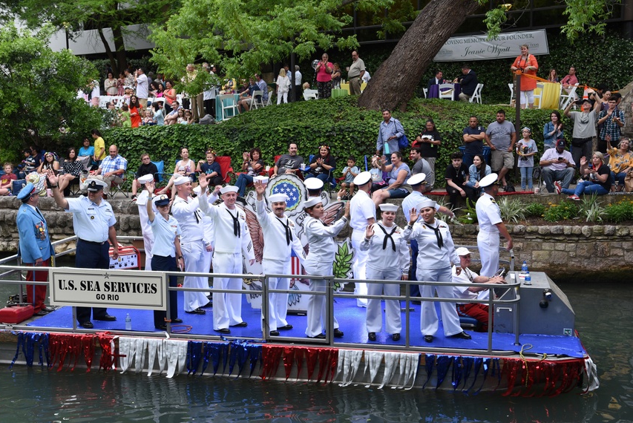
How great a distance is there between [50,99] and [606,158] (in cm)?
1371

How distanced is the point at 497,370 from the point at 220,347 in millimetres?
3251

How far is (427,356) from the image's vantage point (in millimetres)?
8834

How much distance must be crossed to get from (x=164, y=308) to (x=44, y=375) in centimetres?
197

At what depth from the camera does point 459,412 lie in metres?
8.65

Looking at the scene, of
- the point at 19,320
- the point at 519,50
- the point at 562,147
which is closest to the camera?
the point at 19,320

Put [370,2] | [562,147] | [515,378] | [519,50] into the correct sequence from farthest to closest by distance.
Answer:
[519,50]
[370,2]
[562,147]
[515,378]

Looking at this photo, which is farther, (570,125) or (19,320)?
(570,125)

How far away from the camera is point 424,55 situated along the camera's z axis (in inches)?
782

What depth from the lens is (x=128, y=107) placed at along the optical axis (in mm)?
23536

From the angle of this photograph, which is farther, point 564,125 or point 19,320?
point 564,125

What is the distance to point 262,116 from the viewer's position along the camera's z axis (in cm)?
2007

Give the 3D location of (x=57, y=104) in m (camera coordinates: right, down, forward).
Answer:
(-6.73, -2.79, 20.14)

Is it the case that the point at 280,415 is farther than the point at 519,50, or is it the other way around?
the point at 519,50

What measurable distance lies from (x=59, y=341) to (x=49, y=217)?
9305 mm

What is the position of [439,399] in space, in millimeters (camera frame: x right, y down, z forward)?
(1403, 2143, 8862)

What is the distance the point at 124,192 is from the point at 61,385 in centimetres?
985

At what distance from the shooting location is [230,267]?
10.0 m

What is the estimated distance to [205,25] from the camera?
18521 mm

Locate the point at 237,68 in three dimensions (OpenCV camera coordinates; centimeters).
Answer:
(-182, -331, 1801)

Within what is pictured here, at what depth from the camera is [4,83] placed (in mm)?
19889

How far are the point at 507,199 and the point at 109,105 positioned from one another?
13913 millimetres

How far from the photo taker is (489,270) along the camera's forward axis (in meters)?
10.6
